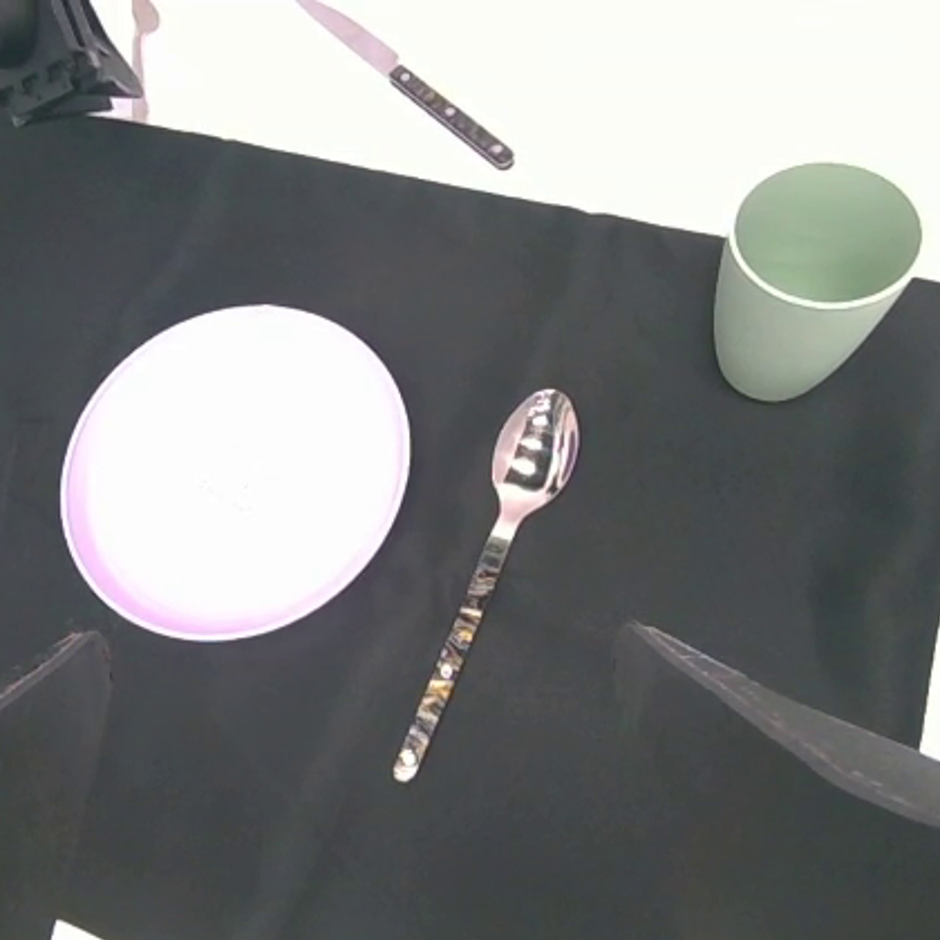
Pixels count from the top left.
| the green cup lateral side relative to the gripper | Right |
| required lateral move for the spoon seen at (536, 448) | Right |
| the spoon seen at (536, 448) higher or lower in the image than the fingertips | Higher |
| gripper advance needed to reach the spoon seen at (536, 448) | 241 mm |
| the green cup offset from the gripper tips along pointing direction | 287 mm |
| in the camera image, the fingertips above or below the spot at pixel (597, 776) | Above |
